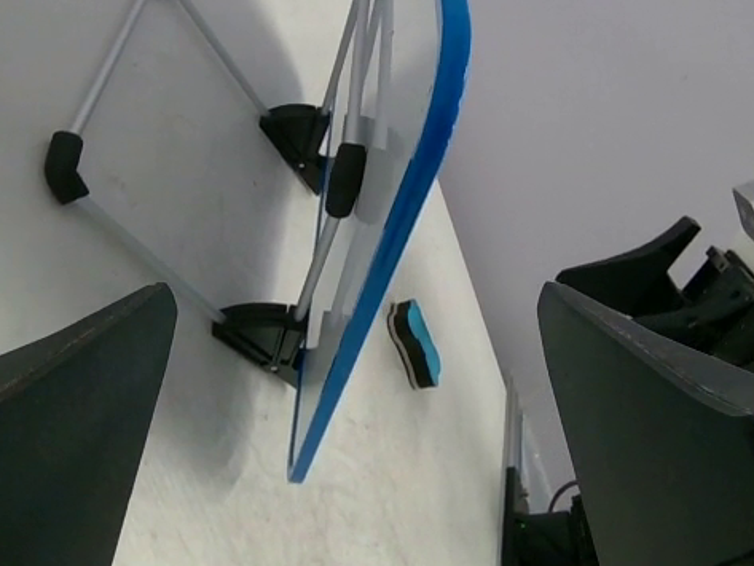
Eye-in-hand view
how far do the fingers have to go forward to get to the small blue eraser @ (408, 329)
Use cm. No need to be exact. The small blue eraser @ (408, 329) is 17 centimeters ahead.
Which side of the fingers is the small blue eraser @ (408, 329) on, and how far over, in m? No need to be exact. Best guess: 0.04 meters right.
